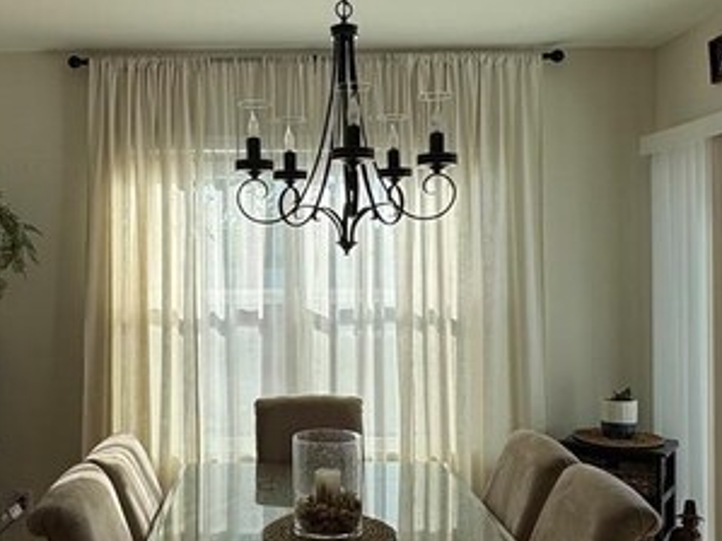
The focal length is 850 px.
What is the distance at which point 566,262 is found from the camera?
172 inches

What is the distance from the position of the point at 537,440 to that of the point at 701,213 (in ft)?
5.09

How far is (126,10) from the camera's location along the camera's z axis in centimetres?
342

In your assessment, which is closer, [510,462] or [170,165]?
[510,462]

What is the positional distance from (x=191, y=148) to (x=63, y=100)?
0.70 meters

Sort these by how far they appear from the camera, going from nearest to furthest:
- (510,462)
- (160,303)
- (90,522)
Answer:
1. (90,522)
2. (510,462)
3. (160,303)

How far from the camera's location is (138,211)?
398cm

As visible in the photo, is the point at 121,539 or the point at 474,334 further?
the point at 474,334

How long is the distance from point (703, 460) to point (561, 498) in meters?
1.75

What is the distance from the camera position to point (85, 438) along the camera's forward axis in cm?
396

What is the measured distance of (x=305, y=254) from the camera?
4101 mm

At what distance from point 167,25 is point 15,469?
7.43ft

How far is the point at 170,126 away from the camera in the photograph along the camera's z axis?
158 inches

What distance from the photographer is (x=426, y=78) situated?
4198mm

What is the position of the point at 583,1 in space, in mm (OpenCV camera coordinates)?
(885, -1091, 3562)

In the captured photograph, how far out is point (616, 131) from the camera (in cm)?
439

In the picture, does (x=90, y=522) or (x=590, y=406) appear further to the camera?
(x=590, y=406)

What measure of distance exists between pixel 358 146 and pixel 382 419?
2122mm

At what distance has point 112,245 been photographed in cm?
396

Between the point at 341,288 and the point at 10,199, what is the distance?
5.55 feet

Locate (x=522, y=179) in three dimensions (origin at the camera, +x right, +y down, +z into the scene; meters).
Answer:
(0.76, -0.44, 4.22)

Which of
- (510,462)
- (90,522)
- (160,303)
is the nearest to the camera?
(90,522)

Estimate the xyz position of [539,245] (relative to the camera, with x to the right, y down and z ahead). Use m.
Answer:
(0.84, -0.12, 4.22)
